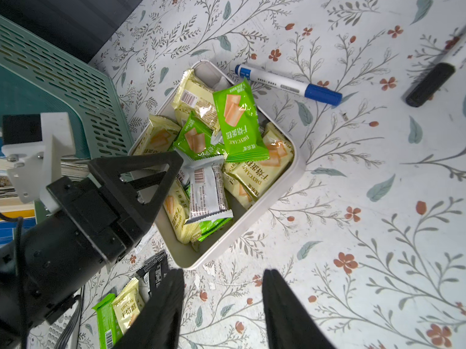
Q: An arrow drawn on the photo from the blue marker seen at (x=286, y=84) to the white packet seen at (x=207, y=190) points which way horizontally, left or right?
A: Left.
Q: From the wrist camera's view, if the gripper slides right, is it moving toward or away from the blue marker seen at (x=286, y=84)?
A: Toward.
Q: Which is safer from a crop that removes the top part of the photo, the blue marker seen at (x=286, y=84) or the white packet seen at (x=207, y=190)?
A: The white packet.
